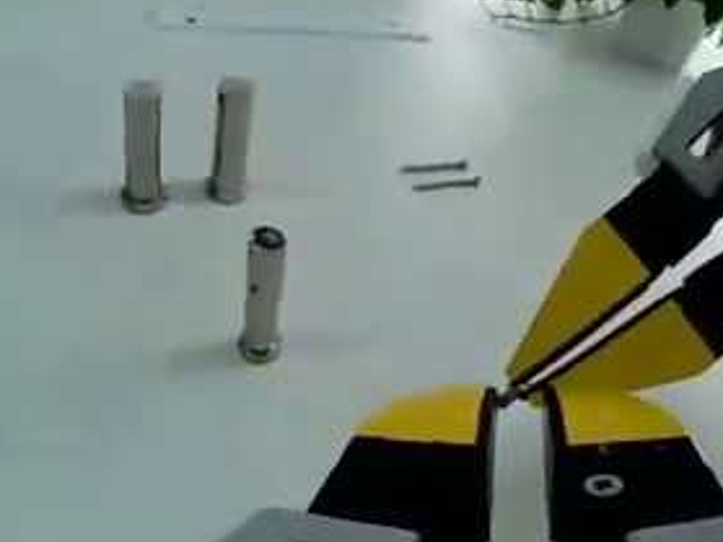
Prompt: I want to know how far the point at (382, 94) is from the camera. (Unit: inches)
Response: 16.9

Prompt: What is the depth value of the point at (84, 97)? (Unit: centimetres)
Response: 33.0

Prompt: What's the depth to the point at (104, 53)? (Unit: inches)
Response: 14.8

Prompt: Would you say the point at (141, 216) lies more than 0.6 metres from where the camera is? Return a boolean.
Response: False

